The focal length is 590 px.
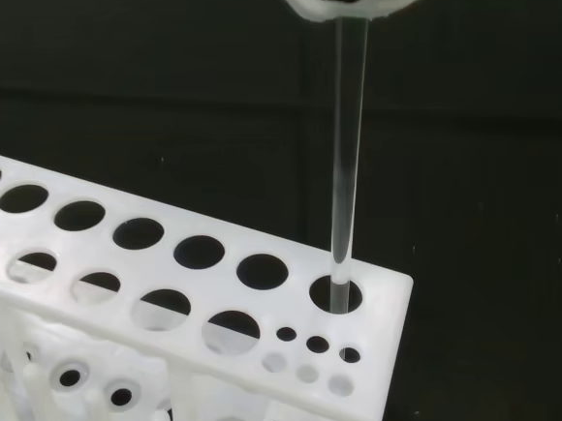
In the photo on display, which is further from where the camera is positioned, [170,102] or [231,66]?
[231,66]

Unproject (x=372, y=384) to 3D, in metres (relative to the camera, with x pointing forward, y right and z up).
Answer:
(0.208, 0.032, -0.061)

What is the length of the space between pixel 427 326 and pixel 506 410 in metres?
0.058

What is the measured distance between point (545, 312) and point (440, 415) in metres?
0.101

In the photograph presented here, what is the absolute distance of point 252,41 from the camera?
0.567 metres

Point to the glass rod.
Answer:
[347, 154]

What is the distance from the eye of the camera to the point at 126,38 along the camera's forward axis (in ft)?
1.816

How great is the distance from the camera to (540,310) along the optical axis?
35.2 centimetres

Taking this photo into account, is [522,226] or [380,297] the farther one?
[522,226]

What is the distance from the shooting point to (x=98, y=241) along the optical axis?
0.817ft

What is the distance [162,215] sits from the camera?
10.35 inches

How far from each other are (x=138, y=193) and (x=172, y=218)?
5.90 inches

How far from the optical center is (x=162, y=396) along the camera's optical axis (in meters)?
0.292

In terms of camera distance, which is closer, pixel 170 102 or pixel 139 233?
pixel 139 233

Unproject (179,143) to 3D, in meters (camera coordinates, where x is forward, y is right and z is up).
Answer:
(0.446, -0.076, 0.051)

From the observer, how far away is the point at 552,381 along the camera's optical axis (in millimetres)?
318

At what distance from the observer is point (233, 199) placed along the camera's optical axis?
40.5 centimetres

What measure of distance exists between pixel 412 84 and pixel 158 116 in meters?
0.226
